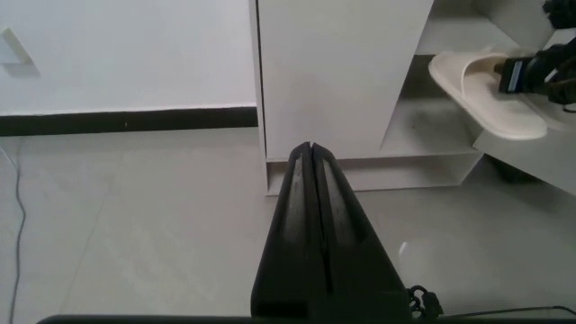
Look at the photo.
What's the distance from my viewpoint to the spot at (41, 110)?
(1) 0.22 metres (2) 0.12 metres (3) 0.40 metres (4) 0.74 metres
4

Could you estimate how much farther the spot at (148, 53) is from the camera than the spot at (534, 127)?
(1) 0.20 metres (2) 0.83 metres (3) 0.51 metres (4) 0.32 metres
4

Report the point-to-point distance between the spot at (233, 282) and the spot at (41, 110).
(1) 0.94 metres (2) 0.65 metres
2

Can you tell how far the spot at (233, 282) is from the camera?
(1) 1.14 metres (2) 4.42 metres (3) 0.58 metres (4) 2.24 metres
3

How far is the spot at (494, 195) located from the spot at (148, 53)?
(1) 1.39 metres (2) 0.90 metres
2

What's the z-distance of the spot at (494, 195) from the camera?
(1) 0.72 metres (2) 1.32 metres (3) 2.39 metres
1

